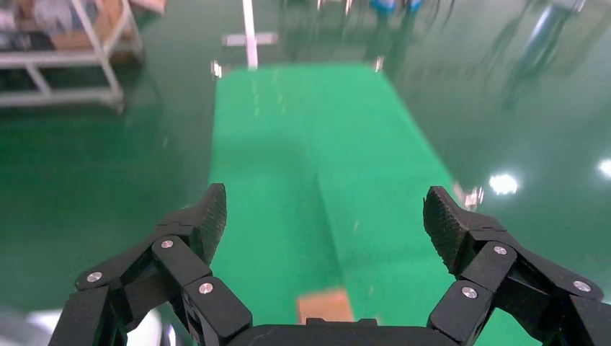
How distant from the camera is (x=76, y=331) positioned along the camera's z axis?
72 millimetres
